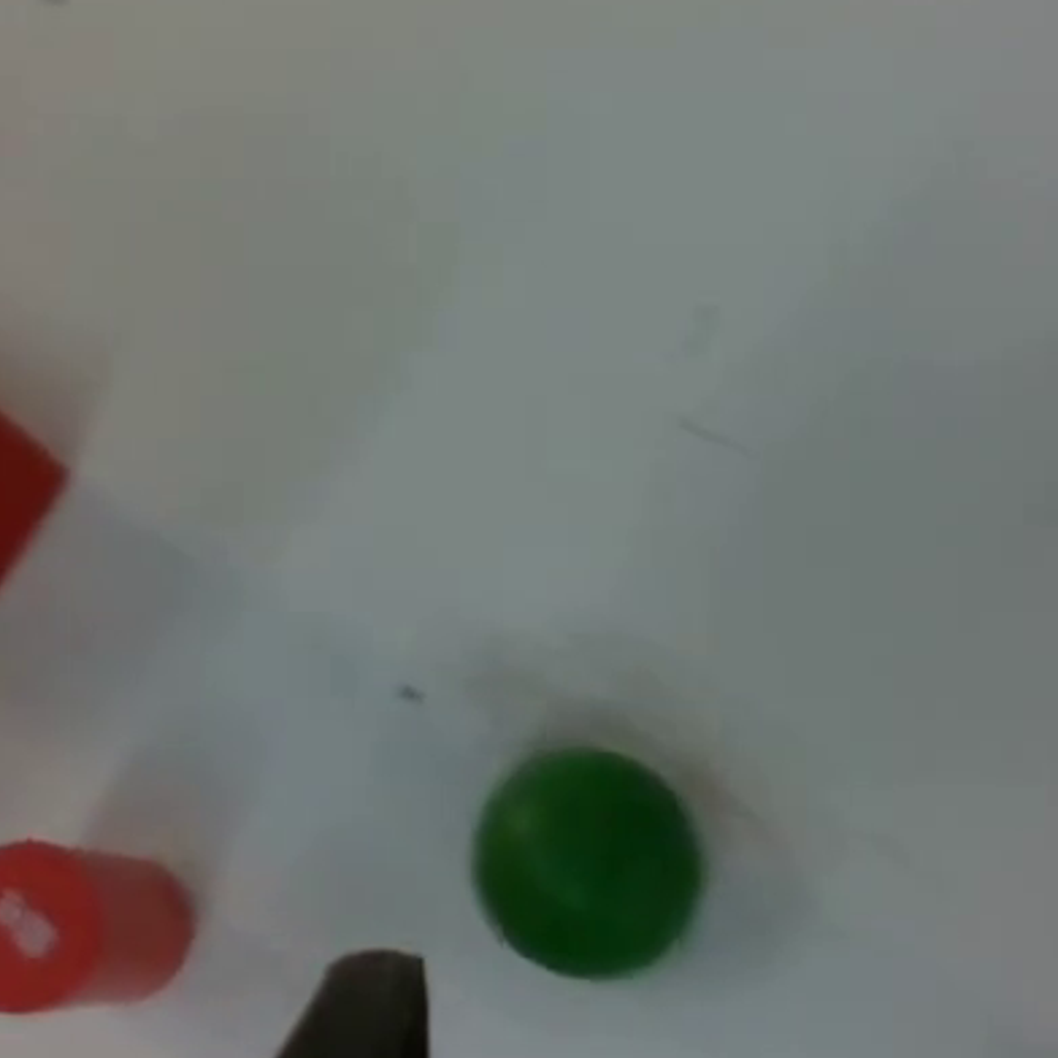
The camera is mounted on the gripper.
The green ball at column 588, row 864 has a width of 1.7 inches.
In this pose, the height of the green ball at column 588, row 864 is 1.5 inches.
